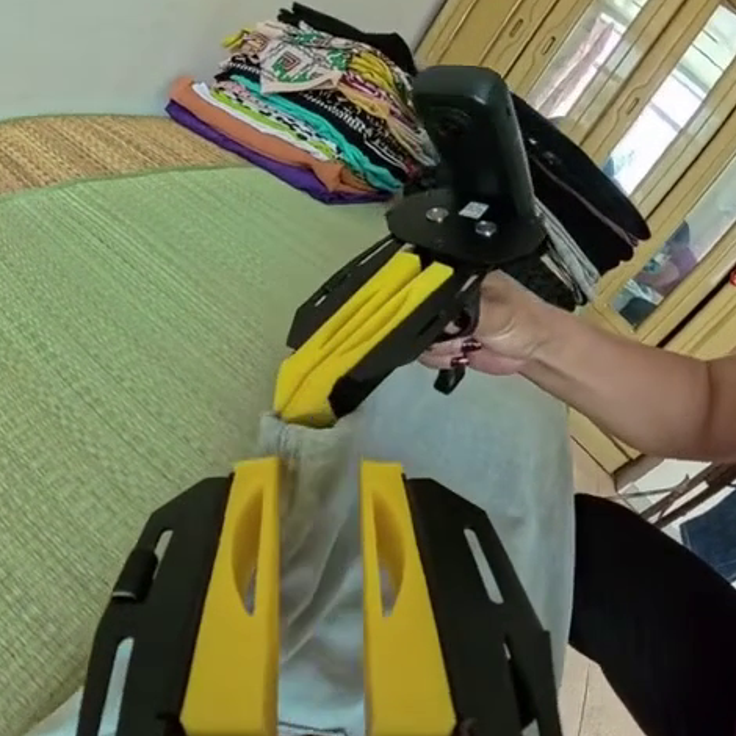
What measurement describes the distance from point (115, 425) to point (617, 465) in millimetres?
2817

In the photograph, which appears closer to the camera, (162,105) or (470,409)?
(470,409)

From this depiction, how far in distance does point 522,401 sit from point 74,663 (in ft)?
2.259

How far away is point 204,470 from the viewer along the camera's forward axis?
1.148 feet

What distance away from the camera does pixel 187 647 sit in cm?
6.1

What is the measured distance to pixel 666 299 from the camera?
1.953m

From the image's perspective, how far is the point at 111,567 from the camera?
0.247 m

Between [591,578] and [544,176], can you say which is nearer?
[591,578]

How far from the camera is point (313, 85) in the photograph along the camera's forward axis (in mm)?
909

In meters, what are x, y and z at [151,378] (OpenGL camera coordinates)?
(-0.207, -0.002, -0.395)

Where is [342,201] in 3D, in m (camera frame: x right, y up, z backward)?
(-0.056, 0.410, -1.064)

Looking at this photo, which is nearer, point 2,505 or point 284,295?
point 2,505

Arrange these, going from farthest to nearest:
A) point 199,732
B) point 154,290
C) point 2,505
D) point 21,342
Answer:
point 154,290
point 21,342
point 2,505
point 199,732

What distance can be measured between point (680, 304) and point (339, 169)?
6.060 ft

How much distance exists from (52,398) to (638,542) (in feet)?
2.356

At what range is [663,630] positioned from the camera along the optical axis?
1.400ft

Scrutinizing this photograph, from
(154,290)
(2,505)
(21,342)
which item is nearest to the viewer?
(2,505)

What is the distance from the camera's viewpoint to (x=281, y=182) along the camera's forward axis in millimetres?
992

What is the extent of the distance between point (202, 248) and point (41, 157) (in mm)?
386

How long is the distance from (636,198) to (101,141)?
6.935 ft

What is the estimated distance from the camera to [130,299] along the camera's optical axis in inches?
18.25

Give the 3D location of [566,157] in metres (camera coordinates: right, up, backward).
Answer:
(0.460, 0.509, -0.949)

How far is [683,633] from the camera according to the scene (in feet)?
1.339
